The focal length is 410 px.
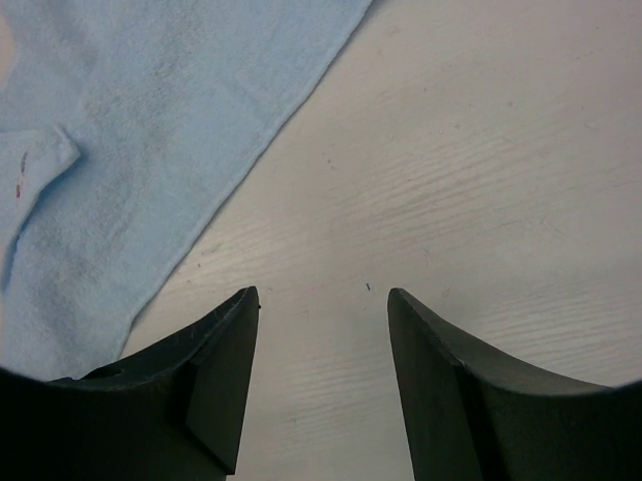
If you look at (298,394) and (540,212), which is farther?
(298,394)

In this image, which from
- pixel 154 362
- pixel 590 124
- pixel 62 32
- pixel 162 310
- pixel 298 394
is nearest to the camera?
pixel 154 362

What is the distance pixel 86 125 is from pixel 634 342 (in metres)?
0.362

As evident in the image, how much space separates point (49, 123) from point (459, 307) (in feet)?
1.049

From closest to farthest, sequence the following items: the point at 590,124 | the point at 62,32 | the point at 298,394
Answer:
the point at 590,124 < the point at 298,394 < the point at 62,32

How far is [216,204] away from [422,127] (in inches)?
5.28

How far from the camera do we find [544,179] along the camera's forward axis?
203mm

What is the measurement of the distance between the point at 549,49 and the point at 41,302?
347 mm

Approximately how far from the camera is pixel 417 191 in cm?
22.3

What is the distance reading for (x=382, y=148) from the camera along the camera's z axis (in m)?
0.229

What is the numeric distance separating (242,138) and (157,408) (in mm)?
216

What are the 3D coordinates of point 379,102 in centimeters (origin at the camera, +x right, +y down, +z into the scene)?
(3.3, -7.7, 23.0)

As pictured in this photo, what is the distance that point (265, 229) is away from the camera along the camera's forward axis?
0.251 m

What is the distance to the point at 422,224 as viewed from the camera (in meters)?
0.222

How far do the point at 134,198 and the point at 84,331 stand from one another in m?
0.105

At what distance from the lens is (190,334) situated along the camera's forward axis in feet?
0.323

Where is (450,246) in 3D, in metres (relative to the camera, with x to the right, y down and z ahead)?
(0.069, 0.003, 0.217)

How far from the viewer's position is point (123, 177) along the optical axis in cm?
28.6

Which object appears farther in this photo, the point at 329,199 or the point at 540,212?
the point at 329,199

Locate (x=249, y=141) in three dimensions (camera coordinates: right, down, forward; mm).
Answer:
(-45, -62, 256)

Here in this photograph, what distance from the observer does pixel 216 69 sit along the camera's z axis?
264mm

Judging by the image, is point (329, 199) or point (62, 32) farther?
point (62, 32)

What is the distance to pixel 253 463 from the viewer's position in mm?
251
